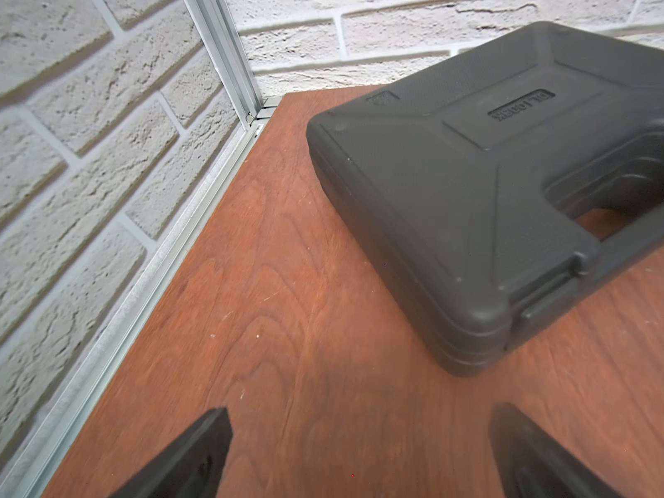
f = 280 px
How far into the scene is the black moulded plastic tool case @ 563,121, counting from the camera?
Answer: 15.6 cm
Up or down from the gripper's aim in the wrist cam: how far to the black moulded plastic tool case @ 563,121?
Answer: 7.8 cm up
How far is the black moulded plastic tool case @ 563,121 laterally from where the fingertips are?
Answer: 11.2 cm right
